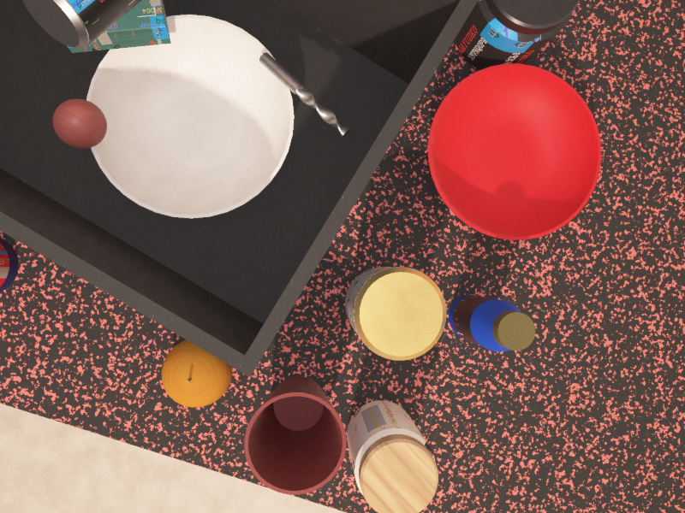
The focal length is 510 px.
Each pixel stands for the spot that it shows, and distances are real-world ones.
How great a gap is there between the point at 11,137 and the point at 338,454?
421mm

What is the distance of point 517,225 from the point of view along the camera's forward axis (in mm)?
497

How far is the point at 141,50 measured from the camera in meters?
0.460

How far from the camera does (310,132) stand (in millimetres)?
505

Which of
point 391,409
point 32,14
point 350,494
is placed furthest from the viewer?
point 350,494

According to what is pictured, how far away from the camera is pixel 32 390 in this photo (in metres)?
0.486

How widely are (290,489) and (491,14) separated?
0.423 m

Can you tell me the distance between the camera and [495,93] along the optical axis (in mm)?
503

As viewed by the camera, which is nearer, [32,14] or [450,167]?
[32,14]

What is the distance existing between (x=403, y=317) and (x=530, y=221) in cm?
18.8

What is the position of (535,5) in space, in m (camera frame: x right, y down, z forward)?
(0.160, -0.208, 0.424)

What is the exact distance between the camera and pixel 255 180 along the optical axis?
0.470 m

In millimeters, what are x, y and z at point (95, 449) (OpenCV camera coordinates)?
(-624, 487, 1289)

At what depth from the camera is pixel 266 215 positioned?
501 mm

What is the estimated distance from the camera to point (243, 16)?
0.503 m

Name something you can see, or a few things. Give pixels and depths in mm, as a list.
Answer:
- ball (80, 123): 403 mm
- can (396, 311): 399 mm
- bottle (491, 323): 414 mm

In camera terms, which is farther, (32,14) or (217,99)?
(217,99)

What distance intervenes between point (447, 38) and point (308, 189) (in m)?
0.207
